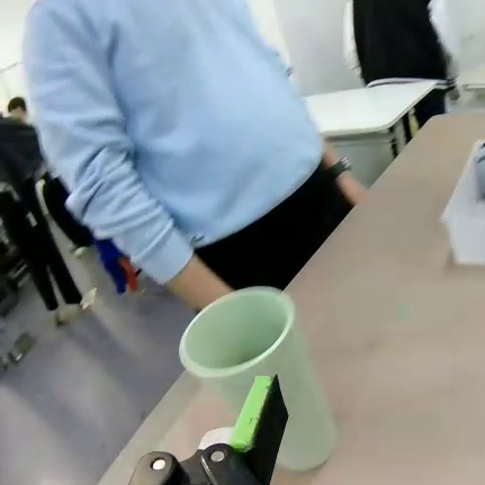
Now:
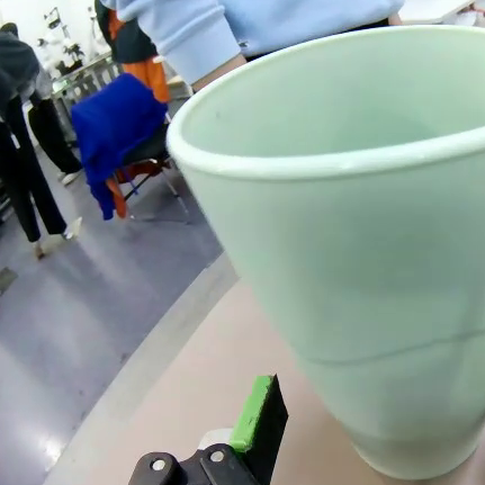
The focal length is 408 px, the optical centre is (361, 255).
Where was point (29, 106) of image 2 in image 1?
[42, 183]
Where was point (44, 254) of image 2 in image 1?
[62, 322]
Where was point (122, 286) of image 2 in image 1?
[136, 353]
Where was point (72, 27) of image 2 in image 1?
hidden
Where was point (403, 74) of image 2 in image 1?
[251, 303]
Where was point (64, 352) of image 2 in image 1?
[85, 411]
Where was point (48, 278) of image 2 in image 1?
[67, 344]
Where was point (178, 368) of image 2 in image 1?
[184, 413]
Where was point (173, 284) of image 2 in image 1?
hidden
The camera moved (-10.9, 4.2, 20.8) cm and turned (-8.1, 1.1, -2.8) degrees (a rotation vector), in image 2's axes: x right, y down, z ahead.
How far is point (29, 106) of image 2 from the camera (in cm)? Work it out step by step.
In image 1: (42, 183)
Lens distortion: too large to triangulate
Estimated depth ≈ 226.8 cm
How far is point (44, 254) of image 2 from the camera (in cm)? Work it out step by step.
In image 1: (62, 322)
Lens distortion: too large to triangulate
Estimated depth ≈ 202.3 cm
